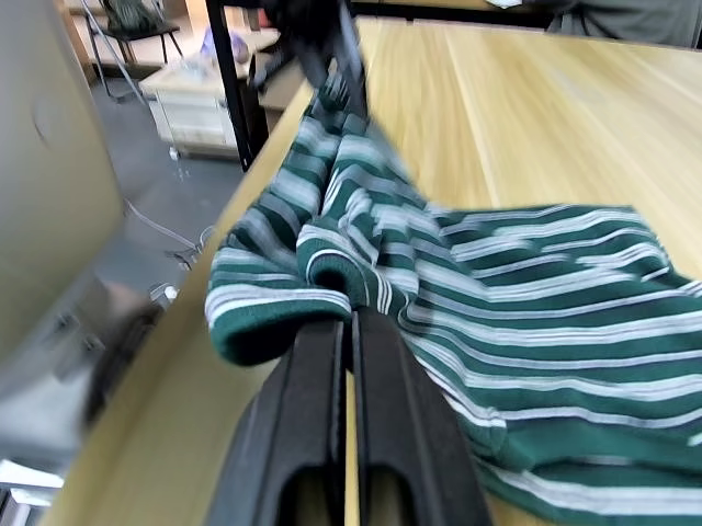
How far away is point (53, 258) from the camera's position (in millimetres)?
146

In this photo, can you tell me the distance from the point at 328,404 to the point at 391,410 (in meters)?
0.011

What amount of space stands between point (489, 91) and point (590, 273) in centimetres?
37.1

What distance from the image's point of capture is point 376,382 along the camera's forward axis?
65mm

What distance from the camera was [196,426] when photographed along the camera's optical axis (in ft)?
0.557

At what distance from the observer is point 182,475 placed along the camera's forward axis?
15.5 cm

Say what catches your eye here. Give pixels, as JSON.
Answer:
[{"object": "black upright post", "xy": [231, 88]}, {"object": "low white cabinet", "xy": [203, 103]}]

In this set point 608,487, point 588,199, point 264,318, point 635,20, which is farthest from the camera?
point 635,20

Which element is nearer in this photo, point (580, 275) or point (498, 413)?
point (498, 413)

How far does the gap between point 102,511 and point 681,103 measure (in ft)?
2.417

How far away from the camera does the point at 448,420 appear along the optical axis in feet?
0.200

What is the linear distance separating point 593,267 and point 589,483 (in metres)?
0.131

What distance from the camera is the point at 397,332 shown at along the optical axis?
77mm

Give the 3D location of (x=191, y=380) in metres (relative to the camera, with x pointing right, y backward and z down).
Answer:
(-0.089, -0.186, 0.054)

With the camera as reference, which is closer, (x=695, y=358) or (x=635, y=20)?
(x=695, y=358)

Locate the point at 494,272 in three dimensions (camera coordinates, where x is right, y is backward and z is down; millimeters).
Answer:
(91, -212, -8)

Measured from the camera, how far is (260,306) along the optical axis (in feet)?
0.267

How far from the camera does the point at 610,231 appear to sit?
23.3cm
